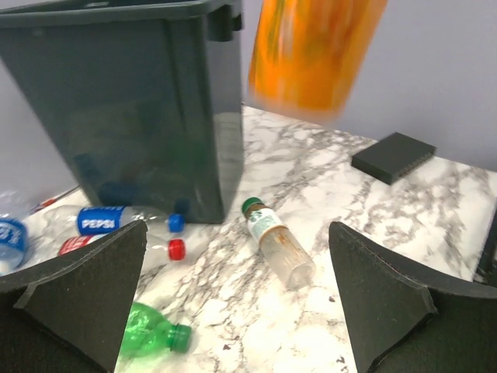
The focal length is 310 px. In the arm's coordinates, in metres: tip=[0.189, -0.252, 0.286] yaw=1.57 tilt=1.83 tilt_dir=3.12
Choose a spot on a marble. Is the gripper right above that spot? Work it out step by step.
Marble: pixel (254, 325)
Going straight down, the gripper lands: below the image
Gap right in the image ≈ -0.007 m
Gap up in the image ≈ 0.107 m
Image right, in the arm's axes = (cos(yaw), sin(yaw)) = (cos(1.57), sin(1.57)) = (0.001, 1.000)
Image up, in the arm's axes = (-sin(yaw), cos(yaw)) = (-1.000, 0.001)
Move = gap right * image right + gap up * image up = -0.007 * (0.001, 1.000) + 0.107 * (-1.000, 0.001) = (-0.107, -0.007) m
New position = tip + move = (0.189, -0.252) + (-0.107, -0.007) = (0.082, -0.259) m
Distance to move = sqrt((-0.107)^2 + (-0.007)^2) = 0.107 m
Lined up (within 0.02 m)? 0.107 >= 0.02, so no
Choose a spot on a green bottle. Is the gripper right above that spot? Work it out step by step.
Green bottle: pixel (151, 334)
Going straight down, the gripper lands: below the image
Gap right in the image ≈ -0.125 m
Gap up in the image ≈ 0.079 m
Image right, in the arm's axes = (cos(yaw), sin(yaw)) = (cos(1.57), sin(1.57)) = (0.001, 1.000)
Image up, in the arm's axes = (-sin(yaw), cos(yaw)) = (-1.000, 0.001)
Move = gap right * image right + gap up * image up = -0.125 * (0.001, 1.000) + 0.079 * (-1.000, 0.001) = (-0.079, -0.125) m
New position = tip + move = (0.189, -0.252) + (-0.079, -0.125) = (0.110, -0.377) m
Distance to move = sqrt((-0.079)^2 + (-0.125)^2) = 0.148 m
Lined up (within 0.02 m)? 0.148 >= 0.02, so no
